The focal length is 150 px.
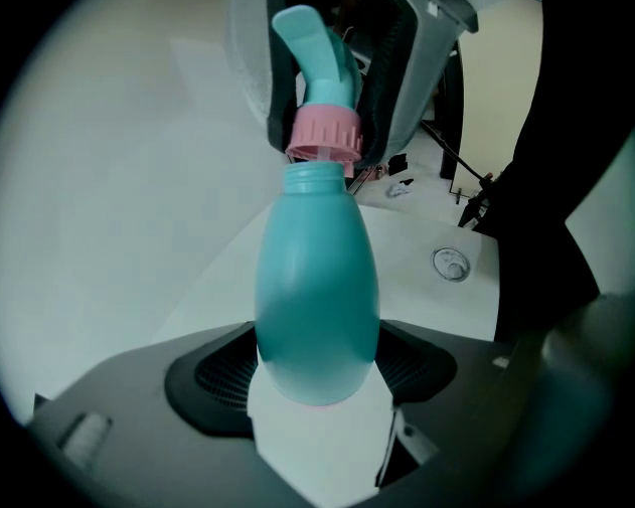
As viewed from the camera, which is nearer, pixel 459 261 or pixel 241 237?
pixel 459 261

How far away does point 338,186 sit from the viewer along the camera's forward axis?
0.198 ft

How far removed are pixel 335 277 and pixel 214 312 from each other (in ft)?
1.09

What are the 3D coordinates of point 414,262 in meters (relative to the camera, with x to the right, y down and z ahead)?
(0.152, 0.013, 0.216)

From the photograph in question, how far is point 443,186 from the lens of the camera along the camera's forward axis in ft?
4.01

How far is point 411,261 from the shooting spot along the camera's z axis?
219 millimetres

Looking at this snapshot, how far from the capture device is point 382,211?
11.82 inches

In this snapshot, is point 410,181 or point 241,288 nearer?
point 241,288

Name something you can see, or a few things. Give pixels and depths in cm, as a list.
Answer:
- cap (451,264): 19.2 cm
- pink collar (324,133): 6.3 cm

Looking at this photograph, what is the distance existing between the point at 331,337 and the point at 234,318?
26.4cm

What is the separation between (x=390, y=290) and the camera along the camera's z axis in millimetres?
204

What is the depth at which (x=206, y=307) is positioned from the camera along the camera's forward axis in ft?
0.95

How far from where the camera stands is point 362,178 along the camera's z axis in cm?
152.8

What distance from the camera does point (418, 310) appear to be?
0.17 meters

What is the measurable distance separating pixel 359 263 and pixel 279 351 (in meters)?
0.05

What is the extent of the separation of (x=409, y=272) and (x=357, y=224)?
0.642 ft

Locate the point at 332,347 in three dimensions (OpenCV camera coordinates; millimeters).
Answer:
(6, 40, 60)

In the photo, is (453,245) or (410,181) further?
(410,181)
